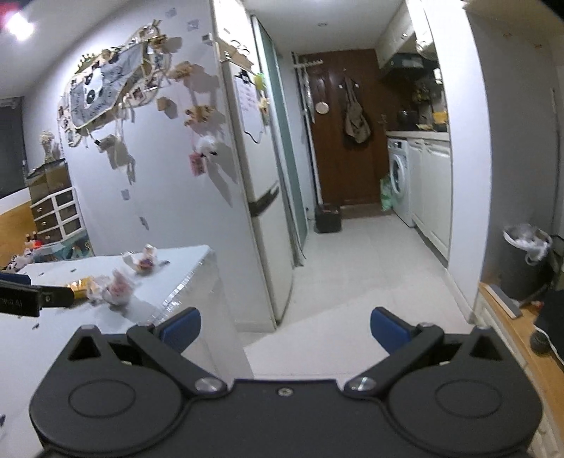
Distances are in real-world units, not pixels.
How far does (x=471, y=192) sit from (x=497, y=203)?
192mm

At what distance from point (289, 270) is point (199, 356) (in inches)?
49.40

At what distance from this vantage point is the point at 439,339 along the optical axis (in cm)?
7.6

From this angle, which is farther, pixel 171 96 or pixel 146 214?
pixel 146 214

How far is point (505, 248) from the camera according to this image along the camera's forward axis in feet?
2.721

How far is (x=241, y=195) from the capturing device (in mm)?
1096

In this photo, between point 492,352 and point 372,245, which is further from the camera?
point 372,245

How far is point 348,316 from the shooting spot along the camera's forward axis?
4.539 ft

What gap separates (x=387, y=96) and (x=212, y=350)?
309.3cm

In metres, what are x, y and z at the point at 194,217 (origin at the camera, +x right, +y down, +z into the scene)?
(-0.437, -0.127, 1.167)

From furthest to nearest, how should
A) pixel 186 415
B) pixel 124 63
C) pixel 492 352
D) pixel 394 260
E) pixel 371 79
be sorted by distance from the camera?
pixel 371 79 > pixel 394 260 > pixel 124 63 > pixel 492 352 > pixel 186 415

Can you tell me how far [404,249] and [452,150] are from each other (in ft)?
3.209

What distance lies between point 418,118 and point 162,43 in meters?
2.585

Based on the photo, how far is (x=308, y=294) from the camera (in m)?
1.653

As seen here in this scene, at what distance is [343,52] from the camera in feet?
7.854

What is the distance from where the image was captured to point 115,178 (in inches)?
45.12

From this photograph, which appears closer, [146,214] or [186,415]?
[186,415]

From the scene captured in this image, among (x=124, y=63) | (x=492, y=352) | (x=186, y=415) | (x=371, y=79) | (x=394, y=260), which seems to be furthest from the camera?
(x=371, y=79)

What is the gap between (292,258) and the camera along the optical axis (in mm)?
1962

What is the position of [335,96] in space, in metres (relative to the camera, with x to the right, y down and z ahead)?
(0.542, -1.697, 2.620)

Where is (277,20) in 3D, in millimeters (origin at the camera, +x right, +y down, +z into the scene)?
(-88, -1798, 1527)

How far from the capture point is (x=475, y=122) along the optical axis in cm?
82.3

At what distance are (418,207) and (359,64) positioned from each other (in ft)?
6.041
